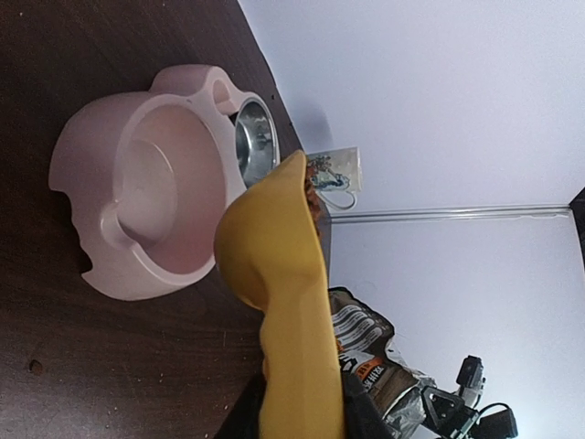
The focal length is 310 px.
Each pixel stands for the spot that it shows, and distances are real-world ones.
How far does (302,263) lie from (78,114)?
177 mm

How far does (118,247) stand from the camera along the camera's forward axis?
15.2 centimetres

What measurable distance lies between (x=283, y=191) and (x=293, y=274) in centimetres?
3.8

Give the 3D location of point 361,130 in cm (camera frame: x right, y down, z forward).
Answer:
(14.5, -23.5, 70.1)

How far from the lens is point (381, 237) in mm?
1054

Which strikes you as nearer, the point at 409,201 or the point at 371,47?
the point at 371,47

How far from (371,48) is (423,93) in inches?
6.42

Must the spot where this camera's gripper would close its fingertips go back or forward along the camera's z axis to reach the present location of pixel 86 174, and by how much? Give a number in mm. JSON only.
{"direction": "forward", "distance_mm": 48}

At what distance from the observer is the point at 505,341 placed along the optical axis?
2.583 ft

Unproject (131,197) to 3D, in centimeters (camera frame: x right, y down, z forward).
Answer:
(-13.1, -2.4, 21.3)

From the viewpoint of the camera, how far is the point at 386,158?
79.3 centimetres

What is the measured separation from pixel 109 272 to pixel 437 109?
685 millimetres

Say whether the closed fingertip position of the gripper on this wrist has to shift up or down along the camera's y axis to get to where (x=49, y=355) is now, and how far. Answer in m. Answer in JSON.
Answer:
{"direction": "down", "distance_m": 0.023}

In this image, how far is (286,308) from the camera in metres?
0.09

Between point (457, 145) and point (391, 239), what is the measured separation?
16.71 inches

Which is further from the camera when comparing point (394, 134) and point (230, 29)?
point (394, 134)

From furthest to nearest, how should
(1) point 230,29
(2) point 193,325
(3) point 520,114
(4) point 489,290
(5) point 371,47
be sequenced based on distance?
(4) point 489,290, (3) point 520,114, (5) point 371,47, (1) point 230,29, (2) point 193,325

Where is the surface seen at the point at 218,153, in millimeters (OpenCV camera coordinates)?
(-71, -65, 254)

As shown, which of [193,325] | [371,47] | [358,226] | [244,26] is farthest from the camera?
[358,226]

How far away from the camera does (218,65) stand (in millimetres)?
344

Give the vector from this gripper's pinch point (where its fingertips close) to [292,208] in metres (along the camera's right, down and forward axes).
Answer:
(-0.004, -0.061, 0.026)

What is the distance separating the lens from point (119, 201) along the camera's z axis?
0.482 feet

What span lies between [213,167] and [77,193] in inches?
5.14

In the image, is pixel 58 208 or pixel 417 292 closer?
pixel 58 208

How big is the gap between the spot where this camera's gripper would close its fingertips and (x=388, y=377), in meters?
0.36

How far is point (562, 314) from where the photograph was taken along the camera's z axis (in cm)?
75.2

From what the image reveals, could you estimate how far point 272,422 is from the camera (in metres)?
0.07
